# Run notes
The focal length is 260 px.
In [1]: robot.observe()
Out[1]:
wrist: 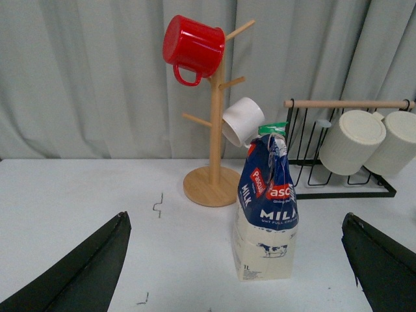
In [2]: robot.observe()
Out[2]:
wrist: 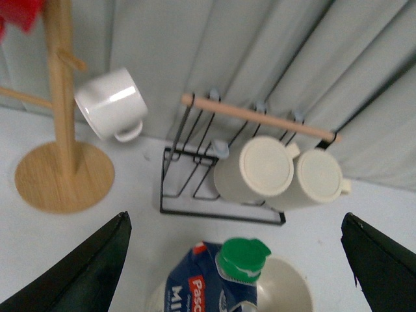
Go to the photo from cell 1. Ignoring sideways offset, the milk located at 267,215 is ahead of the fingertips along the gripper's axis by 14 cm.
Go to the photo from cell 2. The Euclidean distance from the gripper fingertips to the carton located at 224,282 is 8 cm.
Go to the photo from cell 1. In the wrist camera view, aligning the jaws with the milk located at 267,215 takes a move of 6 cm to the right and 12 cm down.
